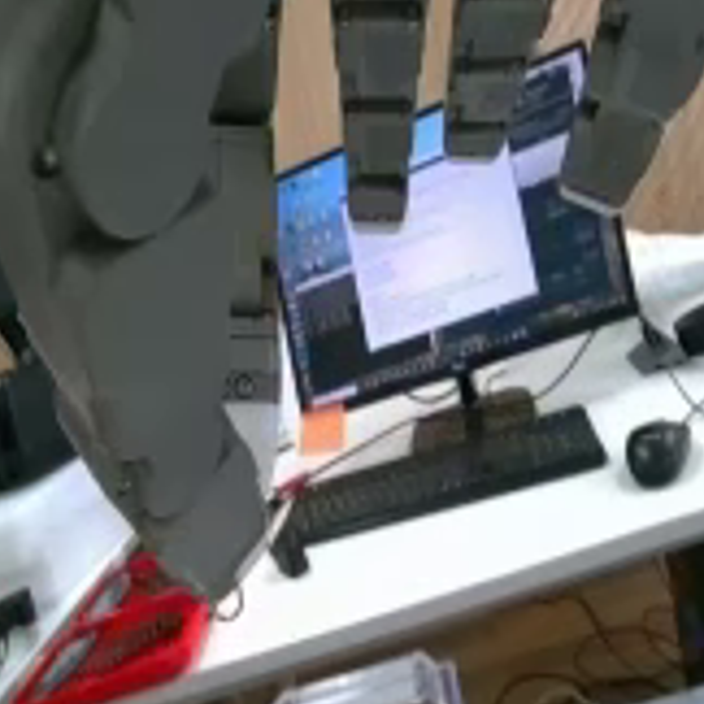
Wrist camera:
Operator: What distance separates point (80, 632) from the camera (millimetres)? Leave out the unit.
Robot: 737
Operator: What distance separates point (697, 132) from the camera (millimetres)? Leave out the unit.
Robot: 2345
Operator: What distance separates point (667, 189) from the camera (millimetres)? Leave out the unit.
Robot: 2374
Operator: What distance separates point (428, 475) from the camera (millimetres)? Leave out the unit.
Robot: 830
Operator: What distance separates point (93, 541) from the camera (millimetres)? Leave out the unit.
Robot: 1014
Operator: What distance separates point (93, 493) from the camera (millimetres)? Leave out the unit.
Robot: 1044
